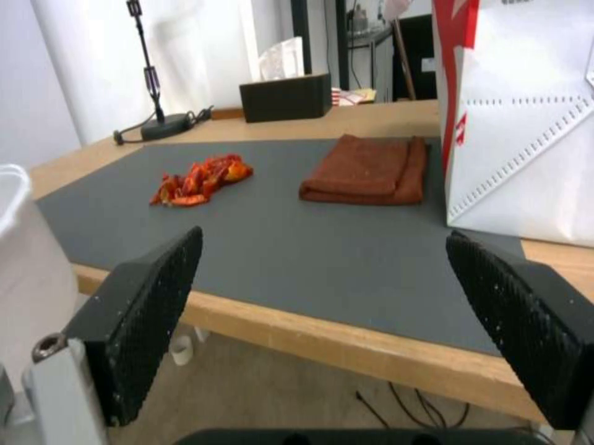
- What depth does the camera see the surface at (263, 99) at? Tell me briefly.
- 80.3 cm from the camera.
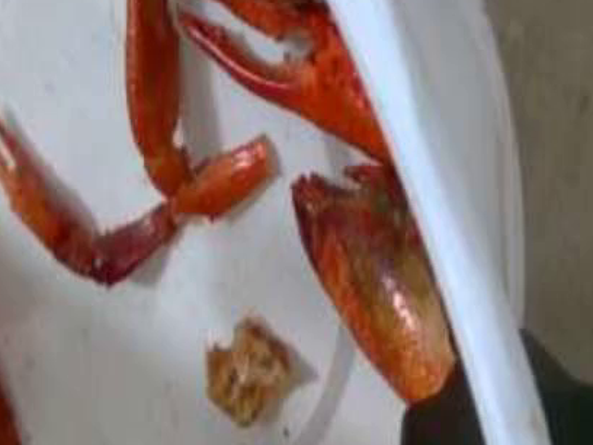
- What depth does the camera see the surface at (573, 186) at? Tell me briefly.
- 74.9 cm from the camera.
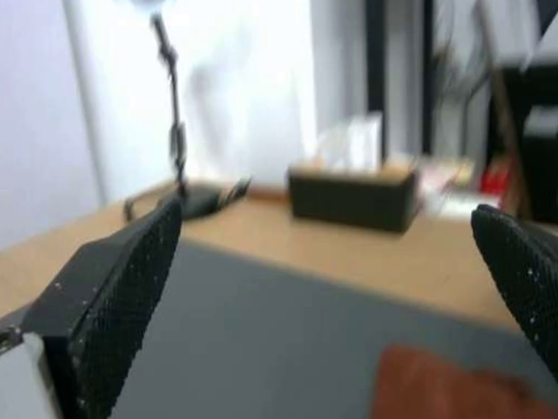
- What depth does the camera see the surface at (266, 361) at? Tell me briefly.
- 39.1 cm from the camera.
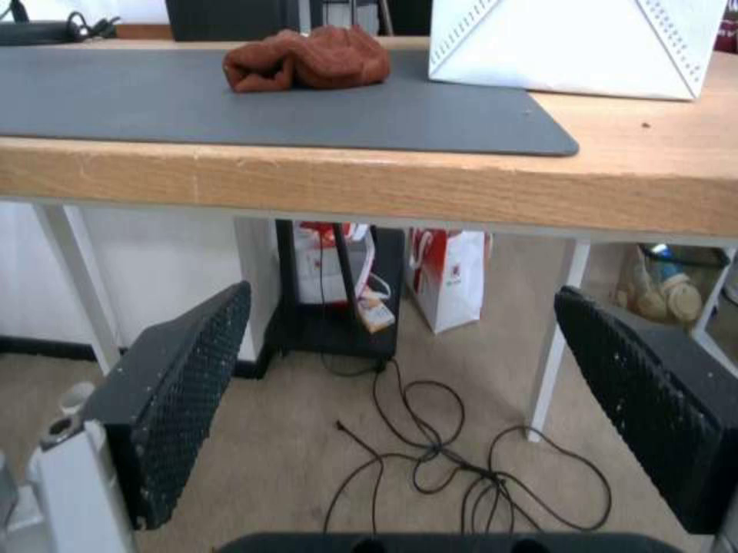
- What depth does the camera see the surface at (559, 57) at? Tell me briefly.
- 29.1 cm from the camera.
